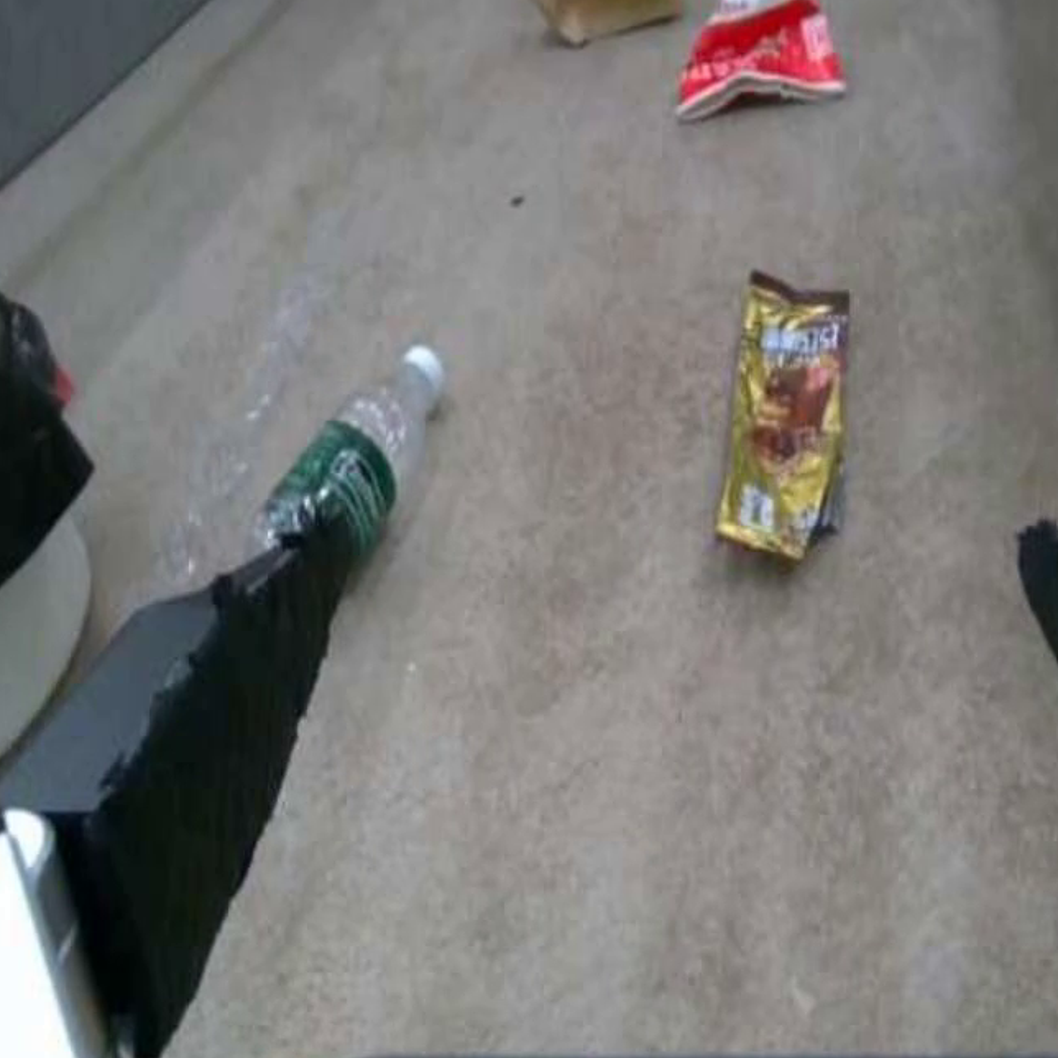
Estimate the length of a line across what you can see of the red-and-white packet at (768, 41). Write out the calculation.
Real span: about 13.5 cm
Opposite edges: (691, 54), (829, 32)
Span in pixels = sqrt((829 - 691)^2 + (54 - 32)^2) = 140 px
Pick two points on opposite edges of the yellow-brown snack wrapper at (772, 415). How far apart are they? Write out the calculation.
Real span: about 7.0 cm
Opposite edges: (732, 410), (841, 424)
Span in pixels = sqrt((841 - 732)^2 + (424 - 410)^2) = 110 px
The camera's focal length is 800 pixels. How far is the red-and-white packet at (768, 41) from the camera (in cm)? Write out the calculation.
Distance from the camera = focal length * real span / span in pixels = 800 * 13.5 / 140 = 77.1 cm
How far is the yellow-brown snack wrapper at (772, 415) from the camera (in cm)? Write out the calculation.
Distance from the camera = focal length * real span / span in pixels = 800 * 7.0 / 110 = 50.9 cm
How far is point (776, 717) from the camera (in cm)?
41.5
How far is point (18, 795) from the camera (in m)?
0.067
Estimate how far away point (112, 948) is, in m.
0.067
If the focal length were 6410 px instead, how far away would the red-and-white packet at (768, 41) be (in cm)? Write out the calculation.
Distance from the camera = focal length * real span / span in pixels = 6410 * 13.5 / 140 = 618.1 cm
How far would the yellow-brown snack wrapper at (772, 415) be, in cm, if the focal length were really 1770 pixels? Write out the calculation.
Distance from the camera = focal length * real span / span in pixels = 1770 * 7.0 / 110 = 112.6 cm
